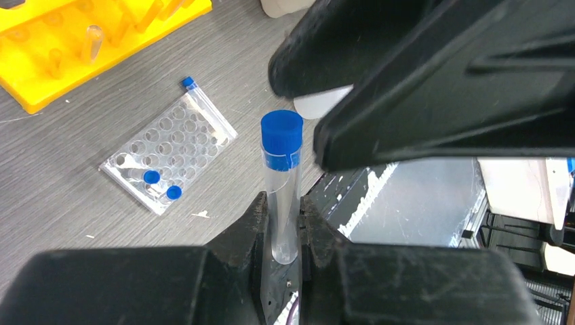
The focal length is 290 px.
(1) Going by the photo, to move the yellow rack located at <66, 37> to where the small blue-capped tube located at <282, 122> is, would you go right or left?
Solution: Right
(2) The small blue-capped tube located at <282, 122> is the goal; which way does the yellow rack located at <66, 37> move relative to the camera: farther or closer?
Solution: Closer
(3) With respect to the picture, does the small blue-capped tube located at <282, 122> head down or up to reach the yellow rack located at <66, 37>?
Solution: Up
